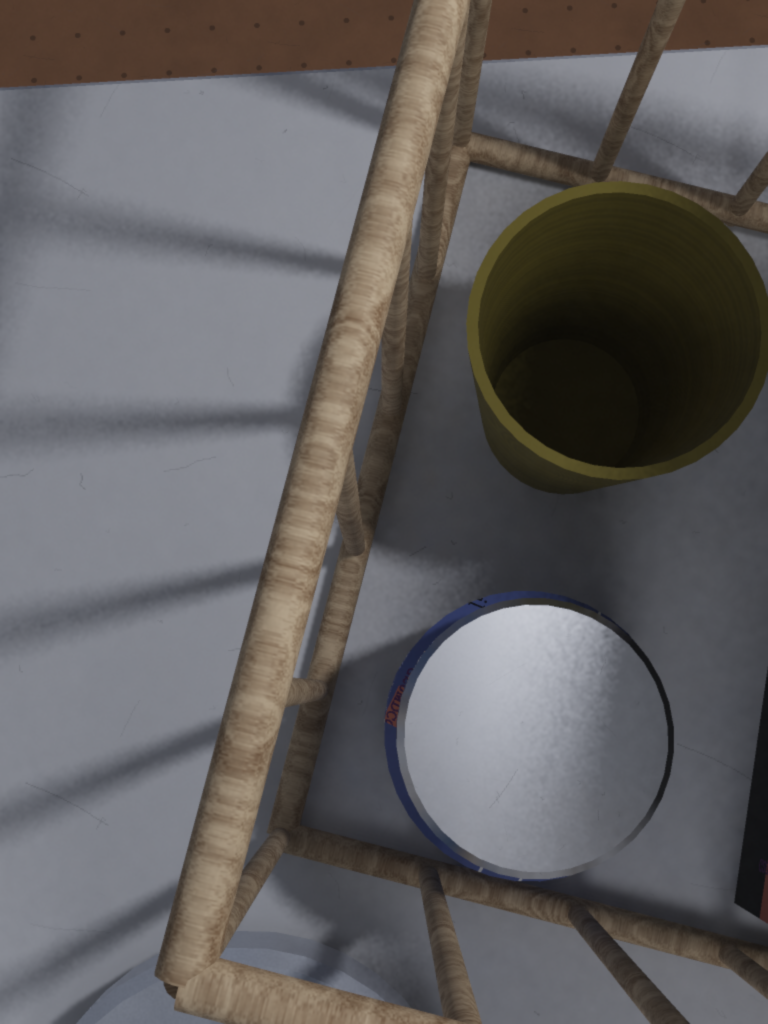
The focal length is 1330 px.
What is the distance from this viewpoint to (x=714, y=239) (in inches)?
13.55

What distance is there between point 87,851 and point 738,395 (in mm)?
246

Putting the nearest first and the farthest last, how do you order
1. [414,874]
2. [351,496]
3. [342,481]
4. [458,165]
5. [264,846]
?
[342,481]
[351,496]
[264,846]
[414,874]
[458,165]

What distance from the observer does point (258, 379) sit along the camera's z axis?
445 millimetres

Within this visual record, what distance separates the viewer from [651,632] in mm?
434

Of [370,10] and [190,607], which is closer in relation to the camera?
[190,607]

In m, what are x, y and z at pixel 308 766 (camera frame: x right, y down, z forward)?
(-0.024, 0.080, 0.418)

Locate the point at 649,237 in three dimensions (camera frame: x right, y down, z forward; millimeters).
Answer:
(72, -75, 363)

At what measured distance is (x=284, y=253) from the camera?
1.478ft

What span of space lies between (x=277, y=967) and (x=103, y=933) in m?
0.068

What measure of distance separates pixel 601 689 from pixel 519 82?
0.228 metres

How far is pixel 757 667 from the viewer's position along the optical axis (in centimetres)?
43.2

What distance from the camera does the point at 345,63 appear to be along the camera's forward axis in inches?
45.67

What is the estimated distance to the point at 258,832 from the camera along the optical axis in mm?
426

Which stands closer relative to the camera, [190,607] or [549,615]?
[549,615]

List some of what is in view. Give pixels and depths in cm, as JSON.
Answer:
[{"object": "jar", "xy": [528, 736], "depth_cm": 33.6}]

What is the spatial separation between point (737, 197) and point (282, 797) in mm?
242

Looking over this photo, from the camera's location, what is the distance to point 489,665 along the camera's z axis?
338mm
